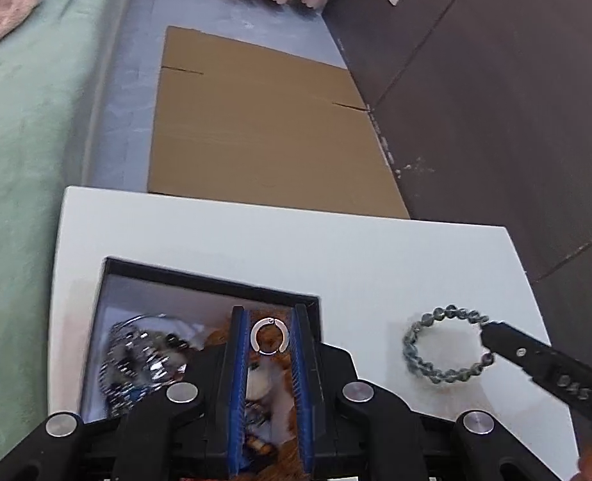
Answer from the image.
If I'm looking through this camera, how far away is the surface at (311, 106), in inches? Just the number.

46.1

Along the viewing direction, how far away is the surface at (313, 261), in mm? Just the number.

283

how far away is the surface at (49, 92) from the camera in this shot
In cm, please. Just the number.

26.5

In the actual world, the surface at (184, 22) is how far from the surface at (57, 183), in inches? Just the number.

46.0

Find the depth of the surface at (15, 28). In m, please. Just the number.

0.275

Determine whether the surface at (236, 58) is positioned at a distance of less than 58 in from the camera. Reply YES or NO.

YES.

